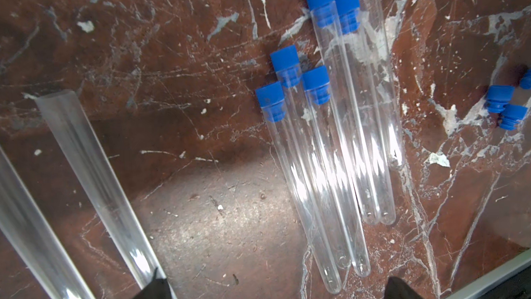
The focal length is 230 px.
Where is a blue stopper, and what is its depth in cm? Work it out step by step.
Location: (316, 78)
Edges: (304, 89), (329, 83)
Size in the image = sqrt((329 - 304)**2 + (89 - 83)**2) = 26 px
Real size ~ 1.5 cm
Distance = focal length * real size / size in the image = 230 * 1.5 / 26 = 13.3 cm
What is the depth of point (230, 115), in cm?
14.3
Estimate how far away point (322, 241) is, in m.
0.178
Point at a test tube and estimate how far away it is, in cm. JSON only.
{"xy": [15, 203], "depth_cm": 12.0}
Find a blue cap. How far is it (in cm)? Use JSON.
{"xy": [270, 94], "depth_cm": 13.4}
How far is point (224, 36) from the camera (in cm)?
13.3
